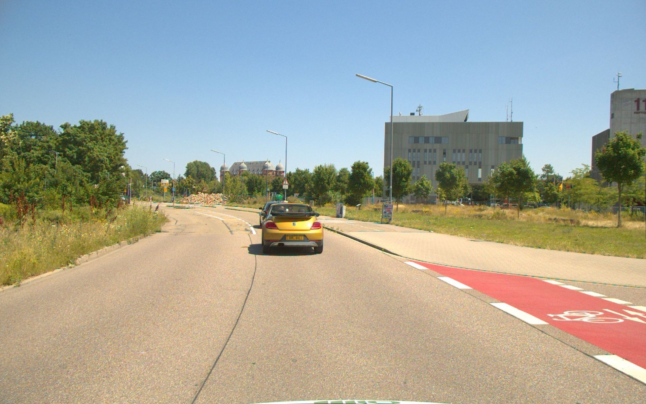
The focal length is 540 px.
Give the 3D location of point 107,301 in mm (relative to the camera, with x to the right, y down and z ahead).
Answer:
(-3457, 1534, 8490)

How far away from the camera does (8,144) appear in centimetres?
3083

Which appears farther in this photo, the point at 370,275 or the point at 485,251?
the point at 485,251

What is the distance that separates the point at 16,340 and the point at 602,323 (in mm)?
7119

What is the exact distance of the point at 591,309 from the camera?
7965mm

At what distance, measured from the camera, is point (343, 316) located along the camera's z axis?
7.45m

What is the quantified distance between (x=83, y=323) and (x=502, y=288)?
7020 mm

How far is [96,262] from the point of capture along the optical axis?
13994 millimetres

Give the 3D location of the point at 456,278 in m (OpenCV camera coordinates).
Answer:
(2.65, 1.56, 11.22)

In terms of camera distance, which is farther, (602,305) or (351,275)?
(351,275)

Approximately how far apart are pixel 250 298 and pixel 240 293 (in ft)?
1.65

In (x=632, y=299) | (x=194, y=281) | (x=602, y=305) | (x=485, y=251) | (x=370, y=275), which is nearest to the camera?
(x=602, y=305)

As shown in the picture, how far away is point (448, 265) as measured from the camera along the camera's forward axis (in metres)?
13.6

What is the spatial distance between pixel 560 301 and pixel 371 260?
6416mm

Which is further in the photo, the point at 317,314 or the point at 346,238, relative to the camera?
the point at 346,238

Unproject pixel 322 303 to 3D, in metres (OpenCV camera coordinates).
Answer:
(-0.10, 1.55, 8.47)

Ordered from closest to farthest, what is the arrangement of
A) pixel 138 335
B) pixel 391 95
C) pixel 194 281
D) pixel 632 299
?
pixel 138 335 → pixel 632 299 → pixel 194 281 → pixel 391 95

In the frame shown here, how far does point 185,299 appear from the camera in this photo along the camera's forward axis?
8.68 metres

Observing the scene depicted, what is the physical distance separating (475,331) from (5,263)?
8512 millimetres

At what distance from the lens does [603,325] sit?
694 centimetres

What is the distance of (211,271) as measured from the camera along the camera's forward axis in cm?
1204

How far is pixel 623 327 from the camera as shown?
6809 mm

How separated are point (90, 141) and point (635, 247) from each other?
60517mm
